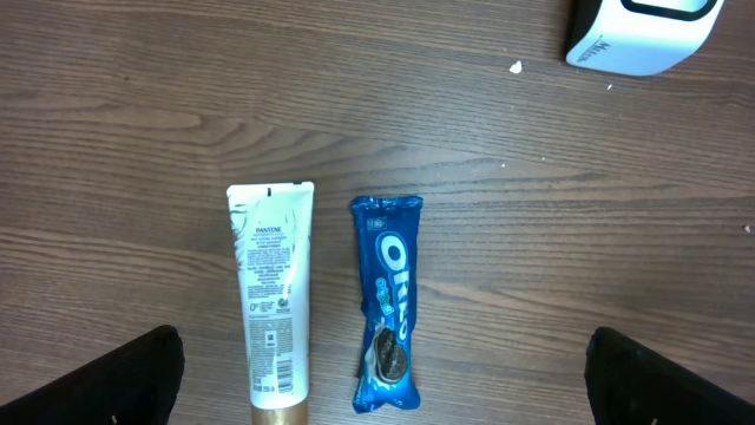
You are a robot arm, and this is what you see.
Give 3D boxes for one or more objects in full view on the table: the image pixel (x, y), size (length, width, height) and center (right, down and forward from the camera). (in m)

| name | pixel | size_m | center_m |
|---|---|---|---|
| blue Oreo cookie packet | [387, 229] | [0.185, 0.057, 0.041] | [0.009, 0.078, 0.337] |

